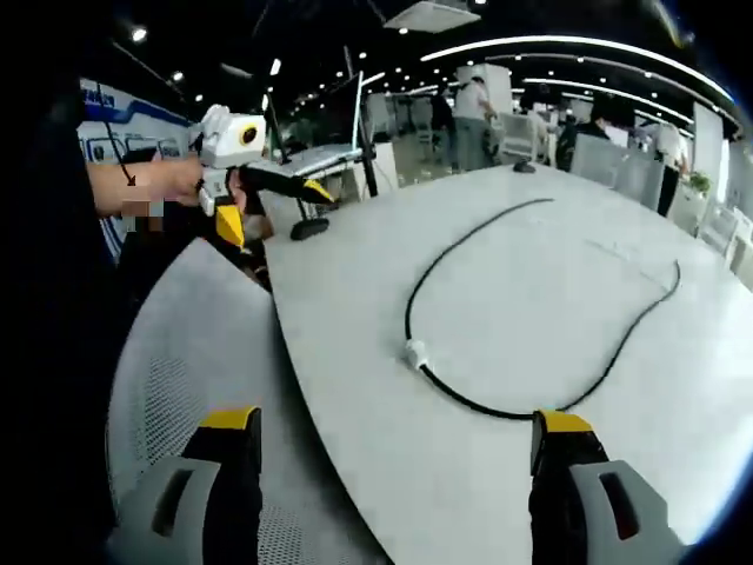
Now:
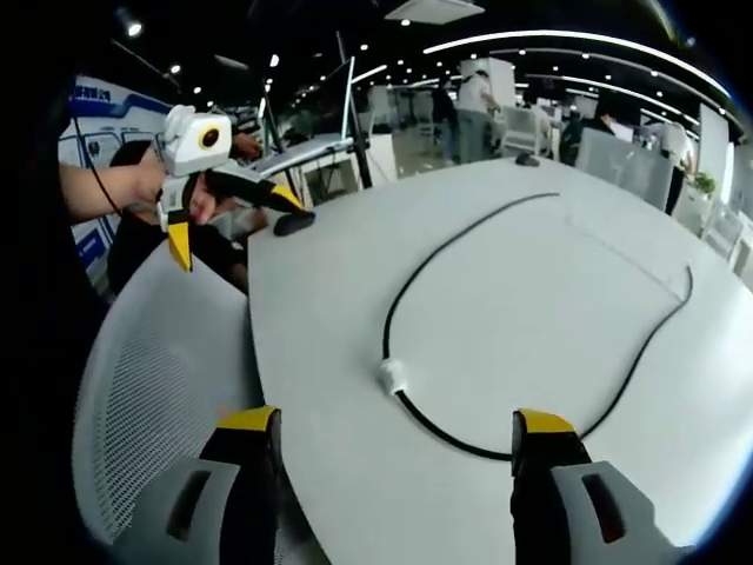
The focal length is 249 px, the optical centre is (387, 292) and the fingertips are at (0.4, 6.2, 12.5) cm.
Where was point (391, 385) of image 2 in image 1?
[415, 361]
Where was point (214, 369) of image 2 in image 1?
[246, 359]
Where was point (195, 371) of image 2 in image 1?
[227, 365]
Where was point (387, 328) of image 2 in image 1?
[408, 315]
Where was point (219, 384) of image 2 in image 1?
[252, 373]
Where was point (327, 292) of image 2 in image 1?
[349, 286]
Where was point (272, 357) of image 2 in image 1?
[302, 345]
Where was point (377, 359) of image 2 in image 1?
[401, 340]
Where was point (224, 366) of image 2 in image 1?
[255, 357]
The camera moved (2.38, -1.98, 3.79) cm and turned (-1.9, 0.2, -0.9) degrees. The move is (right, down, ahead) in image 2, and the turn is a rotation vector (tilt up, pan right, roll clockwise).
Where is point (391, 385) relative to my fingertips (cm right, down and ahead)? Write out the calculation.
Match in image 1: (415, 361)
Lens distortion: too large to triangulate
Estimated depth: about 20.4 cm
Right of the camera: about 0.3 cm
Down from the camera: about 8.0 cm
Offset = (right, down, depth) - fingertips = (0.3, 8.0, 20.4) - (0.4, 6.2, 12.5) = (-0.1, 1.8, 7.9) cm
Would the fingertips close on that exact spot? no
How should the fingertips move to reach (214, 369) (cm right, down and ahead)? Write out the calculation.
Match in image 1: (246, 359)
Lens distortion: too large to triangulate
Estimated depth: about 22.5 cm
Right of the camera: about -19.8 cm
Down from the camera: about 8.7 cm
Offset = (right, down, depth) - fingertips = (-19.8, 8.7, 22.5) - (0.4, 6.2, 12.5) = (-20.2, 2.5, 10.0) cm
Would the fingertips close on that exact spot? no
